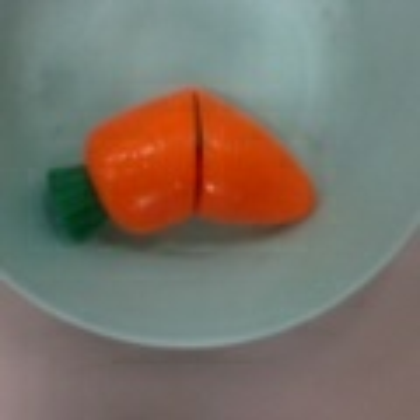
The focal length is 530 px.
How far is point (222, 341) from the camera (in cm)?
13.8
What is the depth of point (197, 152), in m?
0.137
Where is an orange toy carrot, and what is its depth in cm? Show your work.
Pixel: (138, 173)
Edge pixels: (56, 168), (195, 161)
Apparent size = √((195 - 56)² + (168 - 161)²) = 139 px
Actual size ≈ 3.9 cm
Distance from the camera = focal length × actual size / apparent size = 530 × 3.9 / 139 = 14.9 cm
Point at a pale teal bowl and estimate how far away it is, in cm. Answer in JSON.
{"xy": [337, 82], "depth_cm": 16.0}
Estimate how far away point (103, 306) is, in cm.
14.0
